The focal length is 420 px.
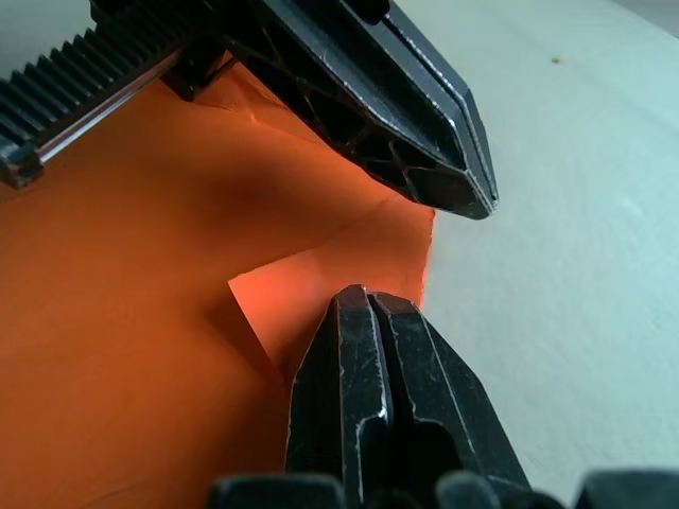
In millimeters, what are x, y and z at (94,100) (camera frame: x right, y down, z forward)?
(-47, -29, 79)

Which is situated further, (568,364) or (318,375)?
(568,364)

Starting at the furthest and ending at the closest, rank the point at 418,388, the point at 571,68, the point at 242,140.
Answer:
the point at 571,68
the point at 242,140
the point at 418,388

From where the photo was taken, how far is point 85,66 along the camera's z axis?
7.8 cm

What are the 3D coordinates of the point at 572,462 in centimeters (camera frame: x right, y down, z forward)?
(5.4, 4.9, 9.5)

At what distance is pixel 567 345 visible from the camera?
4.36 inches

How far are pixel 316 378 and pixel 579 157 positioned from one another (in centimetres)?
13.1

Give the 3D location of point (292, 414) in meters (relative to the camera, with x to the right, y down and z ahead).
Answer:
(-0.007, 0.024, 0.062)

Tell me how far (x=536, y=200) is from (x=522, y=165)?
0.58 inches

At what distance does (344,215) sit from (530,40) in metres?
0.126

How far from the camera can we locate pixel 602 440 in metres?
0.099

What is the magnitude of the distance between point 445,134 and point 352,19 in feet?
0.101

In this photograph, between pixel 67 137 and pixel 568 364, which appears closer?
pixel 67 137

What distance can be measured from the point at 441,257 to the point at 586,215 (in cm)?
5.4

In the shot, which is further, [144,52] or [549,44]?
[549,44]

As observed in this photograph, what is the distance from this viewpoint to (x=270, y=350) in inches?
3.54

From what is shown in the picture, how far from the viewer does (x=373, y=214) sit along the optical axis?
0.124 m

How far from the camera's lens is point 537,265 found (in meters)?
0.123

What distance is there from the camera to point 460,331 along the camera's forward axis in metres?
0.110

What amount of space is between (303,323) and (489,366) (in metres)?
0.050

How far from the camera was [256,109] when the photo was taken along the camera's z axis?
0.447ft

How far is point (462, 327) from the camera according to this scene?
0.111 m

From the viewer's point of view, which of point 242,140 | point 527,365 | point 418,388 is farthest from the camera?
point 242,140
